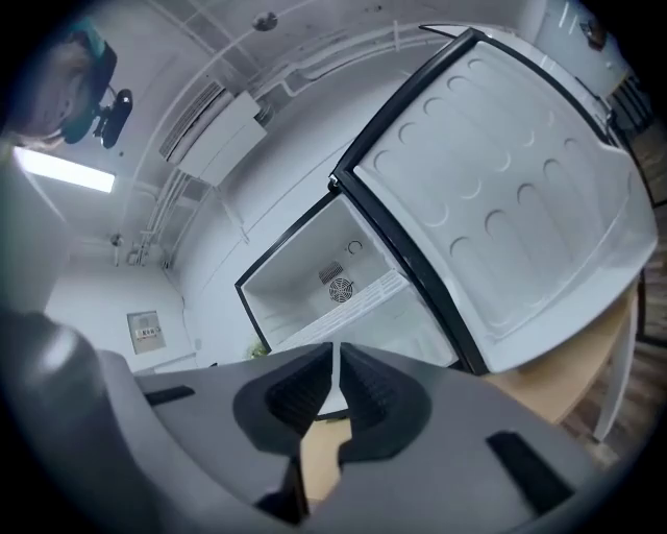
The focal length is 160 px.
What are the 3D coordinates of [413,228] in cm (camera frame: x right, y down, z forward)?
(11.1, -5.5, 21.1)

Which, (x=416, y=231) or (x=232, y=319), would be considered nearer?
(x=416, y=231)

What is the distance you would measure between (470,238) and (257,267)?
0.43 metres

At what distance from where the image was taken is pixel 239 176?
1598mm

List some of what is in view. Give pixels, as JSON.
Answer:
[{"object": "shelf", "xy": [354, 305]}, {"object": "open door", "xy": [511, 219]}]

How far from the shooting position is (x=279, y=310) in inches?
18.44

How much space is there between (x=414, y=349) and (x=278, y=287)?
0.45m

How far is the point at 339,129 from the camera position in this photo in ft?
4.06

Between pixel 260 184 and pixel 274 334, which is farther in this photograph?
pixel 260 184

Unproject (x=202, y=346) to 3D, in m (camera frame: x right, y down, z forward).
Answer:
(-1.894, 1.136, 1.673)

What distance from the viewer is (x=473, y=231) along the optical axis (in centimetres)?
16.4

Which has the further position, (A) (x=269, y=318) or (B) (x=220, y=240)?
(B) (x=220, y=240)

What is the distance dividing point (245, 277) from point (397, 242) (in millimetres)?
388

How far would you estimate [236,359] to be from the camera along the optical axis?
1.43 metres

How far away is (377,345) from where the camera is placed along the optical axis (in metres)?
0.47

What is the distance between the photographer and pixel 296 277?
1.754ft

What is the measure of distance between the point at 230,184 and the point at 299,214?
1232 millimetres

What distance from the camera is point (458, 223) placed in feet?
0.57
